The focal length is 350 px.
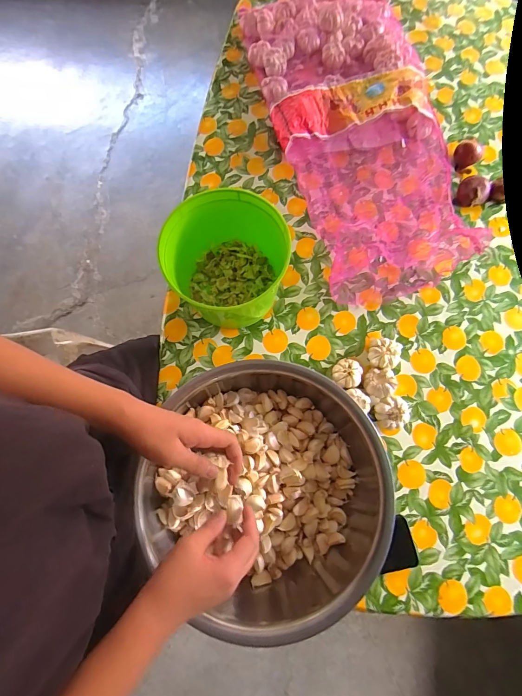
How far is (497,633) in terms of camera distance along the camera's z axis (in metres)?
1.127

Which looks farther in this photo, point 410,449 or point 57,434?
point 410,449

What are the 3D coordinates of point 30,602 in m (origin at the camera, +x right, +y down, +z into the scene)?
(-0.153, 0.169, 0.233)

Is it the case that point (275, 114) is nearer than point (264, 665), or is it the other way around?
point (275, 114)

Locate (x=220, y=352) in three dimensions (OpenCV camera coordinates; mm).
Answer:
(-78, 9, 682)

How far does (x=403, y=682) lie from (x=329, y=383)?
1220 mm

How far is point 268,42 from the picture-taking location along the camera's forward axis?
834 millimetres

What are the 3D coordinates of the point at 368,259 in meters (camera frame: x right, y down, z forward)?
(0.221, -0.181, 0.719)

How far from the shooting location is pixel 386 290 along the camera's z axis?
2.315ft

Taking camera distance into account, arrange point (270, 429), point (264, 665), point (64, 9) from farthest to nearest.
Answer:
point (64, 9) → point (264, 665) → point (270, 429)

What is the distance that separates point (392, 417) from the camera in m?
0.611

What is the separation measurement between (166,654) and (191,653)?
8.5 centimetres

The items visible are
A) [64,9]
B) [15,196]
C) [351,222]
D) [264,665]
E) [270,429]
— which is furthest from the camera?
[64,9]

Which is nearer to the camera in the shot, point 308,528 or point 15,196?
point 308,528

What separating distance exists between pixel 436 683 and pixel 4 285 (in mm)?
2148

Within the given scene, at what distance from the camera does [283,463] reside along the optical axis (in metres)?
0.559

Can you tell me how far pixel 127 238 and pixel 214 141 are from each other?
0.911 metres

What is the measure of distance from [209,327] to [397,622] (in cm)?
124.7

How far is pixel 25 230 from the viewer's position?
1.552 meters

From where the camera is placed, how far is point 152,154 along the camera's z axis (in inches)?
64.06

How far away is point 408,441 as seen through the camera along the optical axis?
0.633m

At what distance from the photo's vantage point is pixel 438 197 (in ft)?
2.436

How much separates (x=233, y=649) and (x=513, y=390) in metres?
1.196
